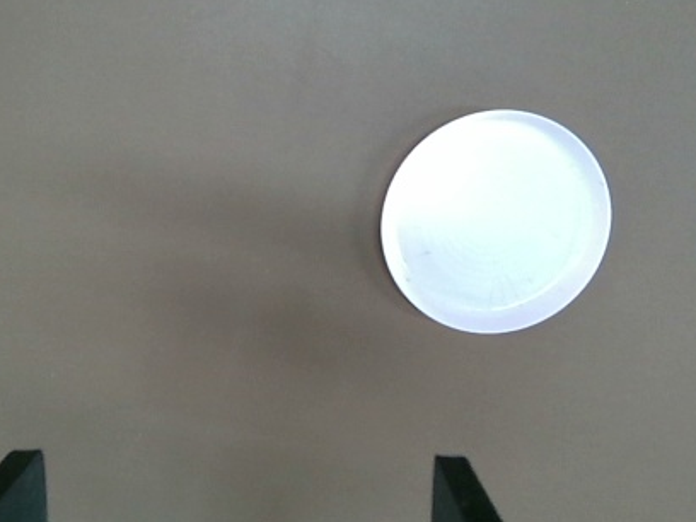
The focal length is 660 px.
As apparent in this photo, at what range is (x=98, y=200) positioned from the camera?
21.02 inches

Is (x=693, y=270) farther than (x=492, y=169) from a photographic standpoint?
Yes

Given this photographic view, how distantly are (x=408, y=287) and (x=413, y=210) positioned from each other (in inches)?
2.54

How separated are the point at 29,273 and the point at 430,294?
34.4cm

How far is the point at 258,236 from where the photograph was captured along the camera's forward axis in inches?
21.74

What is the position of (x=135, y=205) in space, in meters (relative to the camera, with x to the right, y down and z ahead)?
(-0.178, -0.046, 0.538)

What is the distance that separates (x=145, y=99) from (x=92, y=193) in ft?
0.30

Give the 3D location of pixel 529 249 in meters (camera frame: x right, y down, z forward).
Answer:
(0.151, -0.010, 0.569)

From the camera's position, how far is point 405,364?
59.3 centimetres

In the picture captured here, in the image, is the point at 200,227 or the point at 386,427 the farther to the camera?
the point at 386,427

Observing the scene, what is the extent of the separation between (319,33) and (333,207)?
14.0 cm

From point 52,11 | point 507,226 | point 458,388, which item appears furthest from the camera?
point 458,388

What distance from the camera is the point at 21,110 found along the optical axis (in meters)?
0.51

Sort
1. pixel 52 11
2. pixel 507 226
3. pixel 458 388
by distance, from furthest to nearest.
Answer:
pixel 458 388 > pixel 507 226 > pixel 52 11

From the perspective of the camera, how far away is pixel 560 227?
564 mm

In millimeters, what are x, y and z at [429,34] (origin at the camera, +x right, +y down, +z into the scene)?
(63, -178, 518)

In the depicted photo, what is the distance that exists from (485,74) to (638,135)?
0.14 meters

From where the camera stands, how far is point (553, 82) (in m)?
0.54

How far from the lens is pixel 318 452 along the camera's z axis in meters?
0.61

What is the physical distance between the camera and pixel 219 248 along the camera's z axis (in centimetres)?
55.3

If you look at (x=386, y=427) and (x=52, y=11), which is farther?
(x=386, y=427)

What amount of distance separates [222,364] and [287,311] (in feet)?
0.25

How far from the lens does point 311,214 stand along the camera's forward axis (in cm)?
55.0
